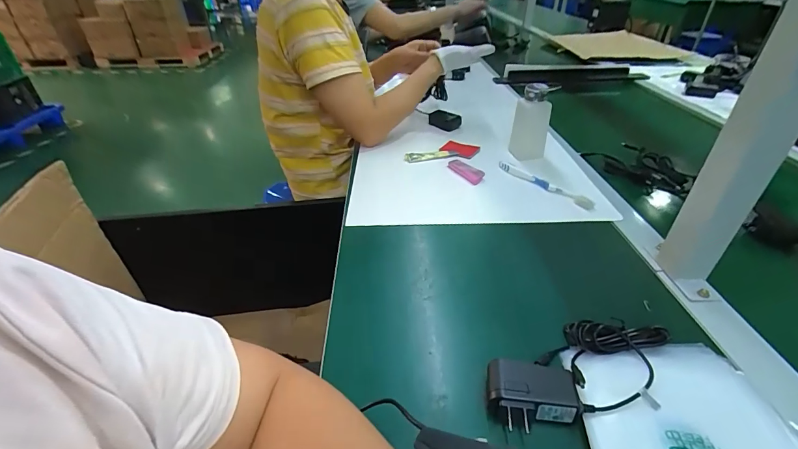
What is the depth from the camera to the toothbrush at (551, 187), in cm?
63.6
